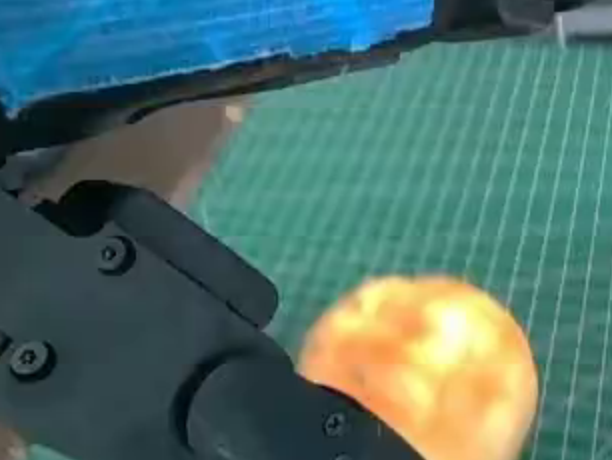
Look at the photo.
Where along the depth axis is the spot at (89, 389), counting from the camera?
0.087 metres
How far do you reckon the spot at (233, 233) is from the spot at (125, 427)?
0.267 metres
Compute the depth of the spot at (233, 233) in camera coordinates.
0.356 metres
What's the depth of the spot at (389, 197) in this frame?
0.353 metres
